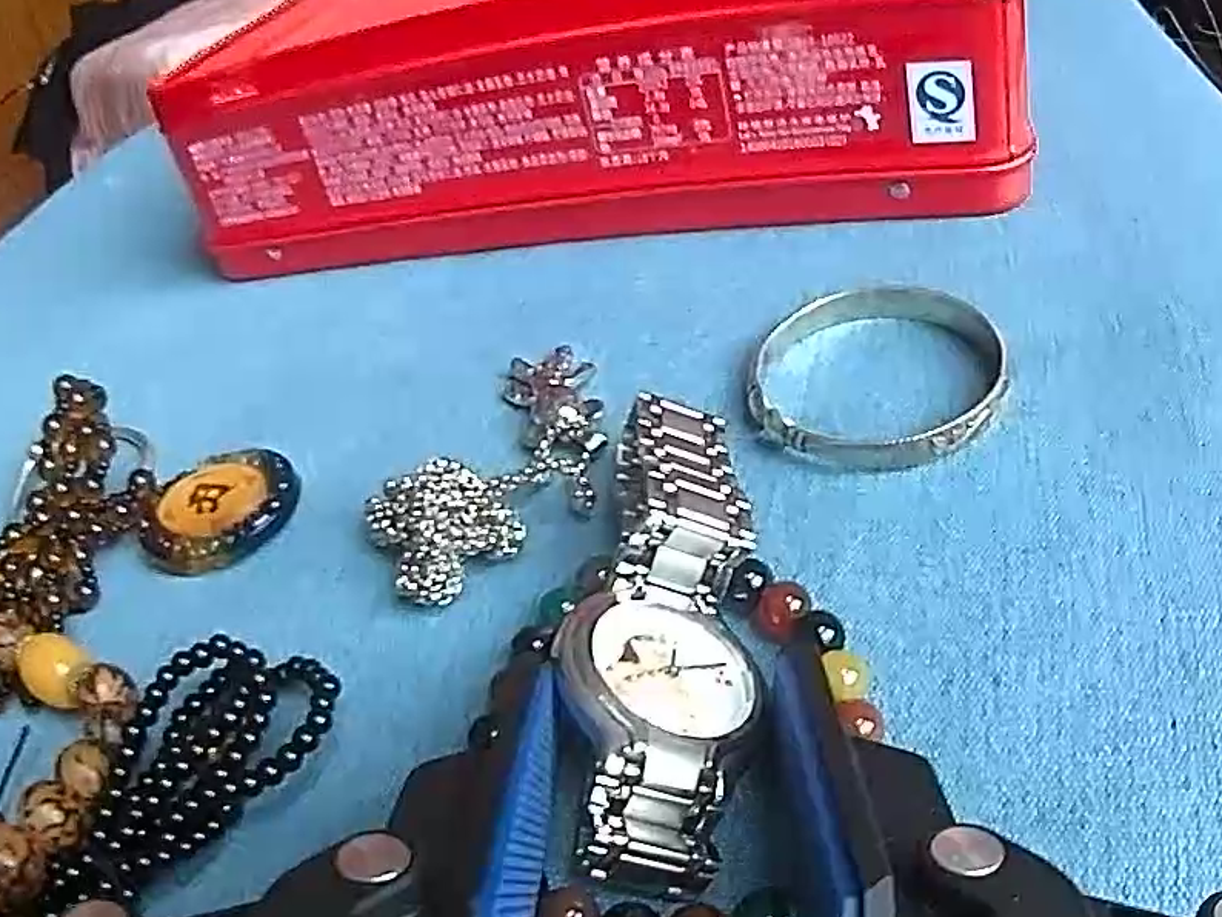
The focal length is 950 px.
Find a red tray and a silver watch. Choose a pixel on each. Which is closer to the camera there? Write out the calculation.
Red tray: at (793, 37), depth ≈ 19.1 cm
Silver watch: at (665, 690), depth ≈ 11.4 cm
Depths: 11.4 < 19.1
Answer: silver watch
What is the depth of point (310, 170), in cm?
23.8
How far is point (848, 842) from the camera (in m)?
0.075
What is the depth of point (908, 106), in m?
0.197
